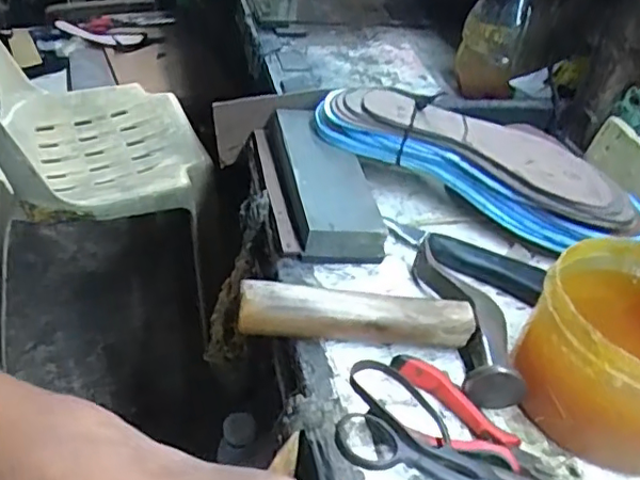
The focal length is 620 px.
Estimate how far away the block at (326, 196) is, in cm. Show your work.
Edge pixels: (302, 110), (350, 263)
Physical span ≈ 13.6 cm
Span in pixels = √((350 − 302)² + (263 − 110)²) = 160 px
Depth = focal length × physical span / span in pixels = 620 × 13.6 / 160 = 52.7 cm
